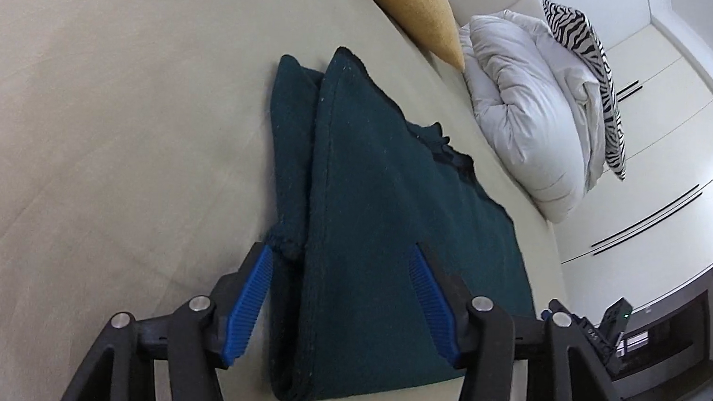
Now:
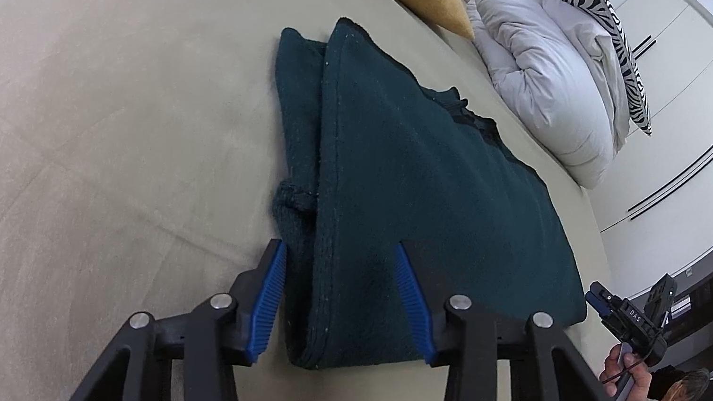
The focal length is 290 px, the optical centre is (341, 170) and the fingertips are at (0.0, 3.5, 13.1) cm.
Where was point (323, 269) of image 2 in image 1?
[309, 319]
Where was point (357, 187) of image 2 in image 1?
[341, 236]
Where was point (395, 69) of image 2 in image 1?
[386, 106]
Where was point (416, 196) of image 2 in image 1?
[393, 242]
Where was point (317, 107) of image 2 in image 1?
[309, 147]
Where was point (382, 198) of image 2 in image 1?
[362, 246]
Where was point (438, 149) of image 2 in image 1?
[417, 193]
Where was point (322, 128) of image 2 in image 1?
[313, 174]
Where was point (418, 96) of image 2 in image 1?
[404, 136]
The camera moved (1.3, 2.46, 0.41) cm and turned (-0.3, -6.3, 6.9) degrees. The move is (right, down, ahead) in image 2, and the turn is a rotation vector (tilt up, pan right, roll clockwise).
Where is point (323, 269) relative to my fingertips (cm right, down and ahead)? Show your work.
In image 1: (309, 319)
Lens distortion: too large to triangulate
Depth ≈ 11.8 cm
Right of the camera ≈ -0.8 cm
Down from the camera ≈ 4.2 cm
From the fingertips = (right, down, depth) - fingertips = (-0.8, 4.2, 11.8) - (0.0, 3.5, 13.1) = (-0.8, 0.7, -1.3) cm
Between the fingers? yes
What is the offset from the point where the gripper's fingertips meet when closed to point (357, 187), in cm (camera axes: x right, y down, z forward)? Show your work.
In image 1: (341, 236)
Lens distortion: small
With the camera's turn undone = (341, 236) rotated by (0.3, 6.3, -6.9) degrees = (381, 232)
Shift in y = 232 - 187 = 45 px
Pixels from centre = 232 - 170 = 62 px
Depth = (focal length · move down - pixels from centre · move ahead) / shift = (290 · 2.46 - 62 · 0.41) / 45 = (713.4 - 25.42) / 45 = 687.98 / 45 = 15.3 cm
Right of the camera = (x - centre x) · depth / focal length = (357 - 341) · 15.3 / 290 = 0.8 cm
Down from the camera = (y - centre y) · depth / focal length = (187 - 170) · 15.3 / 290 = 0.9 cm
From the fingertips = (right, down, depth) - fingertips = (0.8, 0.9, 15.3) - (0.0, 3.5, 13.1) = (0.8, -2.6, 2.2) cm
Between the fingers? no
